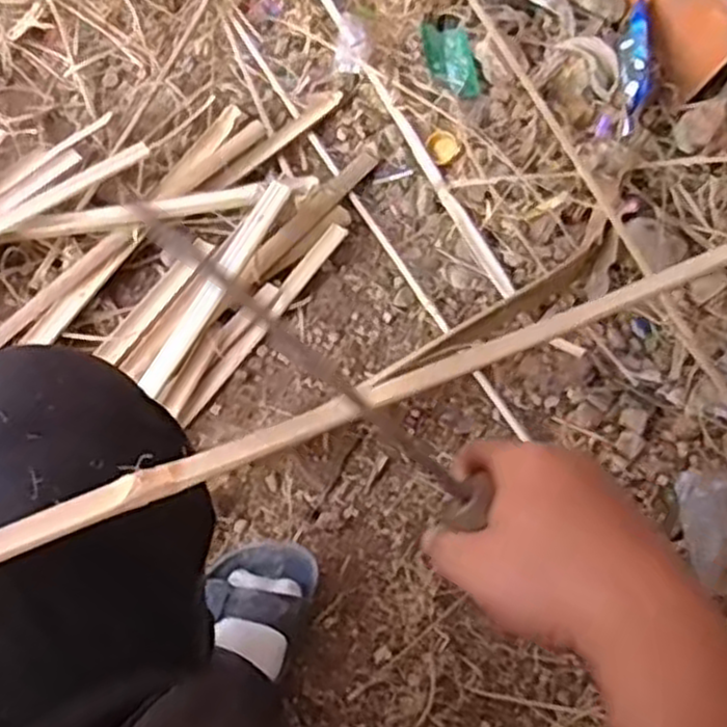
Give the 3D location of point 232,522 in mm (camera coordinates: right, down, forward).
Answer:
(-131, 159, 803)

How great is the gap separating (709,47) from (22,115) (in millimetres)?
852

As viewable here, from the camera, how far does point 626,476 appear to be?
0.825 m

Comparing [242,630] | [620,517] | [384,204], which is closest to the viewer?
[620,517]

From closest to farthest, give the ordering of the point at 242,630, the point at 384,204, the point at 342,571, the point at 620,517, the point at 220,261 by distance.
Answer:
the point at 620,517, the point at 242,630, the point at 342,571, the point at 220,261, the point at 384,204

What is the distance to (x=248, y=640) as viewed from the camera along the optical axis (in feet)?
2.221

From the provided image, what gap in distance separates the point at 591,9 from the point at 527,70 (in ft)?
0.443

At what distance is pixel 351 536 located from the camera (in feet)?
2.633

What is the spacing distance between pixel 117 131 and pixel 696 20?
717 millimetres

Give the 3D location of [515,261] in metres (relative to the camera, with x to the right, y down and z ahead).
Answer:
(0.175, -0.118, 0.924)

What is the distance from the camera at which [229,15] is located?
3.454ft

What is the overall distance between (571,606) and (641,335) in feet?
2.058

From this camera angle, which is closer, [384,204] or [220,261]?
[220,261]

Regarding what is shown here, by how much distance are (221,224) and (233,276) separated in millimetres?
98

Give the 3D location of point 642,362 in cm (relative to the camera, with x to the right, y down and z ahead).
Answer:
(30.5, -0.1, 87.9)

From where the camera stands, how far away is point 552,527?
339mm

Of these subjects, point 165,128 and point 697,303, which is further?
point 165,128

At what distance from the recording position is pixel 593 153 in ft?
3.008

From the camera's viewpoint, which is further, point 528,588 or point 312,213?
point 312,213

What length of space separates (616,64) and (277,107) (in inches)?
16.65

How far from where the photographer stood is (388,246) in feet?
3.120

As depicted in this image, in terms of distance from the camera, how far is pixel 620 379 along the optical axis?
872 mm

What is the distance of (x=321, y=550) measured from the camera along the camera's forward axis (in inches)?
31.29
